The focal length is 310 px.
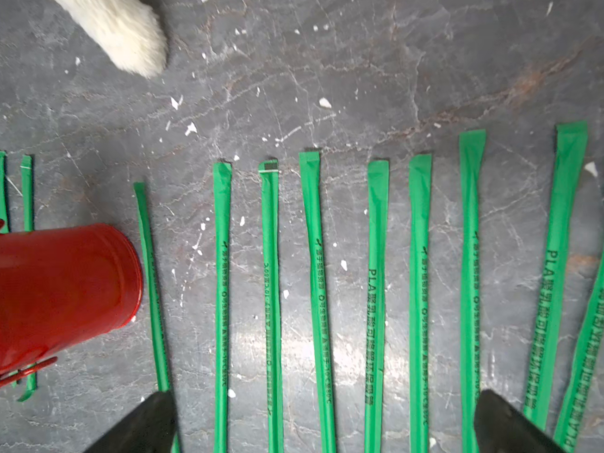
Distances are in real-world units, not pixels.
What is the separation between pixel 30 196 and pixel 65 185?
4.9cm

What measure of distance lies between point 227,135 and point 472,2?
18.0 cm

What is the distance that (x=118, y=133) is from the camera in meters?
0.28

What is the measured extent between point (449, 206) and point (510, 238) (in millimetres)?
39

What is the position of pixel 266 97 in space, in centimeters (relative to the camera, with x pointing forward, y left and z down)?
(22.9, 2.4, -8.7)

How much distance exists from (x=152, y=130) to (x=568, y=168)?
0.30m

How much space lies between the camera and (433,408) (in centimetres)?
20.2

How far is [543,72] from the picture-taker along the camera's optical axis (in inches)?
6.46

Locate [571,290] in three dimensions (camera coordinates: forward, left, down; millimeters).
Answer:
(167, -157, 35)

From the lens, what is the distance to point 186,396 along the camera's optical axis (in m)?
0.28

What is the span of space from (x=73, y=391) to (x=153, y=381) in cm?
10.8

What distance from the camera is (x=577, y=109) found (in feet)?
0.52

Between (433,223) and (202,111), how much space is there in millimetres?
189

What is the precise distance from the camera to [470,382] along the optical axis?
0.625 ft

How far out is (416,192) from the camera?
19.3cm

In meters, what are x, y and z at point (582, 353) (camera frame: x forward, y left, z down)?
(0.164, -0.161, 0.068)

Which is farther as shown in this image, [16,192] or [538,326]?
[16,192]

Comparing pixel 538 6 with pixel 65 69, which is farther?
pixel 65 69

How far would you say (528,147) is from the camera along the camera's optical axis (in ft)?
0.56

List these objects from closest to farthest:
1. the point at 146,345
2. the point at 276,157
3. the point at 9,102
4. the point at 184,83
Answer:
the point at 276,157, the point at 184,83, the point at 146,345, the point at 9,102

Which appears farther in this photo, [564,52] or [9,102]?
[9,102]

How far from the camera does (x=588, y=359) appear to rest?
162 mm

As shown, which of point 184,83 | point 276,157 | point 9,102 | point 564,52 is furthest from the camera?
point 9,102
